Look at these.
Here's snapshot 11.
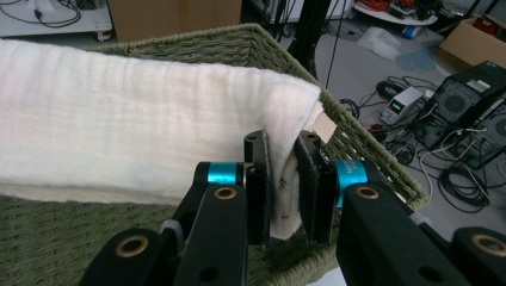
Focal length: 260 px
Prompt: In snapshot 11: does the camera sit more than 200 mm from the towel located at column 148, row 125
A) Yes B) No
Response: B) No

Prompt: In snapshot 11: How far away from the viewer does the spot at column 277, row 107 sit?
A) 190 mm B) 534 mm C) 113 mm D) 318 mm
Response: C) 113 mm

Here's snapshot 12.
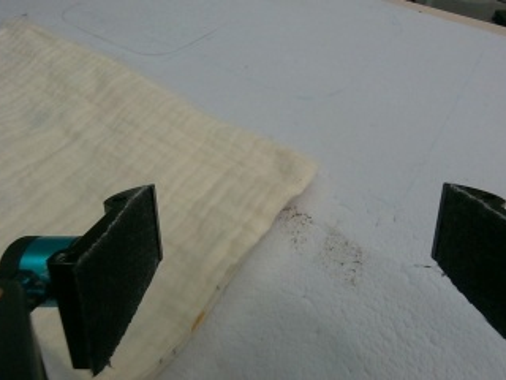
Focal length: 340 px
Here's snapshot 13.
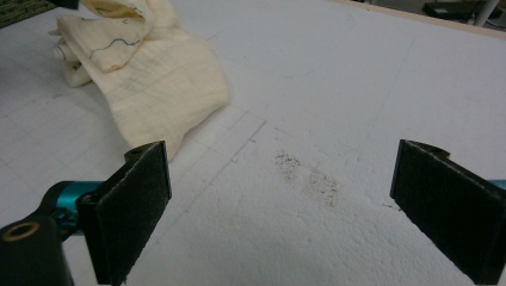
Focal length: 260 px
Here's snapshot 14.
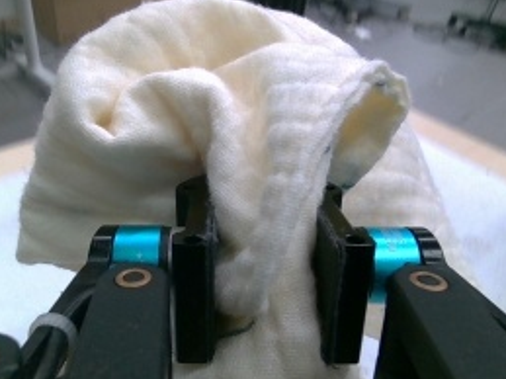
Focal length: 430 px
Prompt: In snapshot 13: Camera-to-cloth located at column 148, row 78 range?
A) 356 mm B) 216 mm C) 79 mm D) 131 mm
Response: B) 216 mm

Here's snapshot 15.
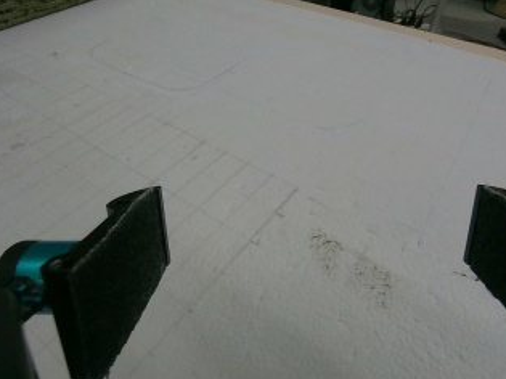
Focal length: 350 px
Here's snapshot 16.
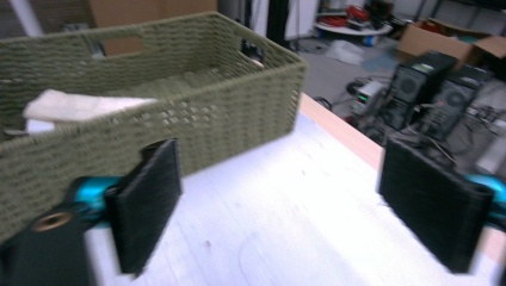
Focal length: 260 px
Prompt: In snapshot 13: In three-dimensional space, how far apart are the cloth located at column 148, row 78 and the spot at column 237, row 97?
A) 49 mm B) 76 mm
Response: B) 76 mm

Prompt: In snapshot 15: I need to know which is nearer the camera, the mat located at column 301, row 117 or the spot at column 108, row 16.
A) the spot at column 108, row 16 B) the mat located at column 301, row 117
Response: B) the mat located at column 301, row 117

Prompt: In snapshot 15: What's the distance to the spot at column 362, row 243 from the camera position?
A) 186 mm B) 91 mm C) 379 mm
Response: A) 186 mm

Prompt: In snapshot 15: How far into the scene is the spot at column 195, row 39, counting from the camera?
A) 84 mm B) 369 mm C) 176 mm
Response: B) 369 mm

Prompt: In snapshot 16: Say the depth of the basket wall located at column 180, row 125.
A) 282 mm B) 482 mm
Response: A) 282 mm

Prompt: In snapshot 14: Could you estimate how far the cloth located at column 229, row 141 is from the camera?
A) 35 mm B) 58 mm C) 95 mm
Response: C) 95 mm

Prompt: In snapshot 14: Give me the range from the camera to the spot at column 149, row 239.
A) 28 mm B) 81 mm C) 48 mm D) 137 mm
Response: B) 81 mm

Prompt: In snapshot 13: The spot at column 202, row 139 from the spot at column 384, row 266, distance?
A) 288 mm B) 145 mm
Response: B) 145 mm

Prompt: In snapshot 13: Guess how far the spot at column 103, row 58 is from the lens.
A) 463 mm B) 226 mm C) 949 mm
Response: B) 226 mm

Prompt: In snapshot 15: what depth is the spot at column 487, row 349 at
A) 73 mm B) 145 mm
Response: B) 145 mm

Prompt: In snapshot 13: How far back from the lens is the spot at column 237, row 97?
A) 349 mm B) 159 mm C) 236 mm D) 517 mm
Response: C) 236 mm

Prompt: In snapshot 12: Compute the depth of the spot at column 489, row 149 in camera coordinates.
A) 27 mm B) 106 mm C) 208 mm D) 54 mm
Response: C) 208 mm

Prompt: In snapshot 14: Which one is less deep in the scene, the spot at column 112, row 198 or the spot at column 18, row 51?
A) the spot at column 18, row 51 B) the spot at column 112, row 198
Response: B) the spot at column 112, row 198

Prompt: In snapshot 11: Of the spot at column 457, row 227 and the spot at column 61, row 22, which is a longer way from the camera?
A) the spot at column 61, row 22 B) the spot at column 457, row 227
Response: A) the spot at column 61, row 22

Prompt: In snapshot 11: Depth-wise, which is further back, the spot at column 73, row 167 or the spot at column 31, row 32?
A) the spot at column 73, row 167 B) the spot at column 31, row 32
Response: B) the spot at column 31, row 32

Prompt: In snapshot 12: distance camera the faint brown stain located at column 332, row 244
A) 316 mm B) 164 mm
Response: B) 164 mm

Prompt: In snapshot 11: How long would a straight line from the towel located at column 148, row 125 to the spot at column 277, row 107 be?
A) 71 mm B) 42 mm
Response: A) 71 mm

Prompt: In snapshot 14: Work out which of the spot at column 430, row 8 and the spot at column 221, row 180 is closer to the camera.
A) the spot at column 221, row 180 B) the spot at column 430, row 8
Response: A) the spot at column 221, row 180

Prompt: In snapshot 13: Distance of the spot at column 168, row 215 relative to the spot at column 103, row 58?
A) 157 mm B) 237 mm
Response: A) 157 mm

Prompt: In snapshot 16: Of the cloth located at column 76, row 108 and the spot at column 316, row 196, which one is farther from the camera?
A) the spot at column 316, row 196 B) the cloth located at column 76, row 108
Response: B) the cloth located at column 76, row 108

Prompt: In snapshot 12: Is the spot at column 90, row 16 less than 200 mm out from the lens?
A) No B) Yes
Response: A) No

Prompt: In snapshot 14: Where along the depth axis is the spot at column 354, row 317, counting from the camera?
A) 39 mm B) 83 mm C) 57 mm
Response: B) 83 mm

